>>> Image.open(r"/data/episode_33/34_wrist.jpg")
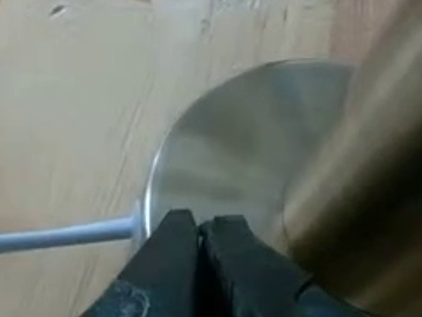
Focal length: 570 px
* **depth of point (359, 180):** 10 centimeters.
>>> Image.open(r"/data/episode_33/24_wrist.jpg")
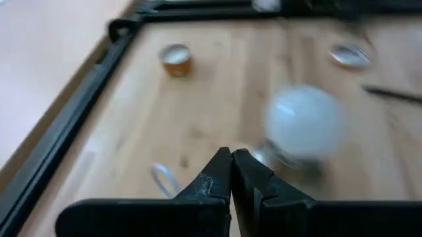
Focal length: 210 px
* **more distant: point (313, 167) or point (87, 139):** Point (87, 139).
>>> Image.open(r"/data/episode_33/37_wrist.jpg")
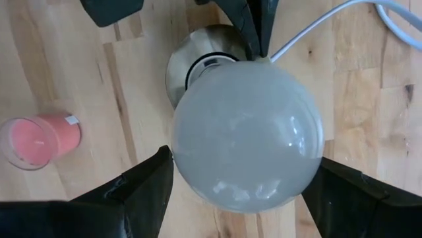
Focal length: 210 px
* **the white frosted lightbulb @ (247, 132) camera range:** 8 centimeters.
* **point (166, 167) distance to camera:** 9 centimeters.
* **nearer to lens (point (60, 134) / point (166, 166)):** Point (166, 166).
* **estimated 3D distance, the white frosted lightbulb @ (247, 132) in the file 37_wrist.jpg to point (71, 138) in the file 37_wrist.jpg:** 21 centimeters.
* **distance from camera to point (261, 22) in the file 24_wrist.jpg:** 48 centimeters.
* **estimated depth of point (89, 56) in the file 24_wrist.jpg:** 55 centimeters.
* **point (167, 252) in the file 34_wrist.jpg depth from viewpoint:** 8 centimeters.
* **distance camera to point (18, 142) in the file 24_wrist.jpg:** 41 centimeters.
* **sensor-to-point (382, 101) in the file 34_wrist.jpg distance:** 9 centimeters.
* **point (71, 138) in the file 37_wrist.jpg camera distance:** 22 centimeters.
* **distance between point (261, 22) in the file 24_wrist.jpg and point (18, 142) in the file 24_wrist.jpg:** 56 centimeters.
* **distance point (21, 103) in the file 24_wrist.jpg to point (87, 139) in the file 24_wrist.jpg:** 25 centimeters.
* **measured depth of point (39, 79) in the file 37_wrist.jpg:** 22 centimeters.
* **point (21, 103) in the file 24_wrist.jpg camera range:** 47 centimeters.
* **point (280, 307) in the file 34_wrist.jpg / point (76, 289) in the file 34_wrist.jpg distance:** 7 centimeters.
